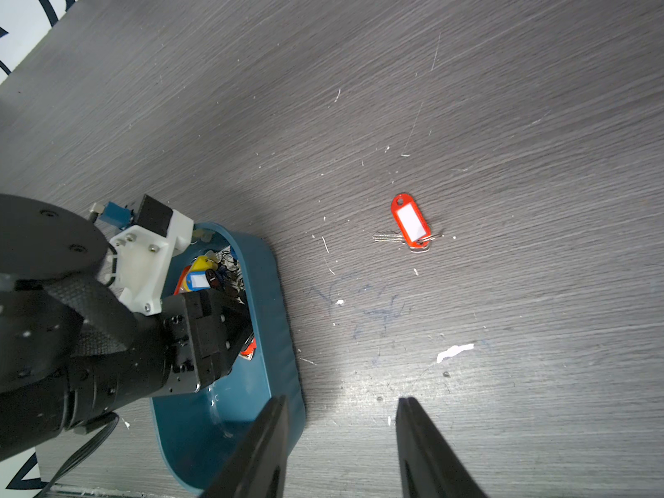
**Question:** how far ahead along the gripper direction is the orange-red tag at column 416, row 230
(Unit: metres) Roughly is fine.
**Answer:** 0.16 m.

**Question:** How far left/right must the TCP travel to sit in line with the orange-red tag at column 416, row 230? (Unit: metres) Roughly is fine.
**Answer:** Right: 0.06 m.

